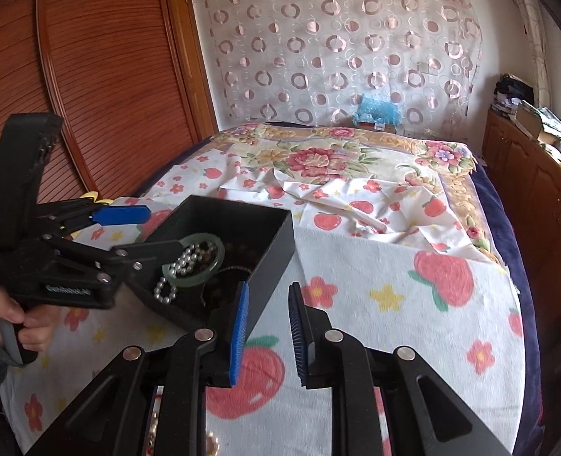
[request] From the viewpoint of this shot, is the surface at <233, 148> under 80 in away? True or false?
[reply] true
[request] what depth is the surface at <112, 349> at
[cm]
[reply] Roughly 18 cm from the viewpoint.
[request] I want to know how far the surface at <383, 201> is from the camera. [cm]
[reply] It's roughly 73 cm from the lens.
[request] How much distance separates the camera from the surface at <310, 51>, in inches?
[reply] It's about 59 in away.
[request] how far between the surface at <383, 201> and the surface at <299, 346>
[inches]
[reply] The distance is about 29 in.
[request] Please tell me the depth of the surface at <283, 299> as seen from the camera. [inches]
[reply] Its depth is about 8 in.
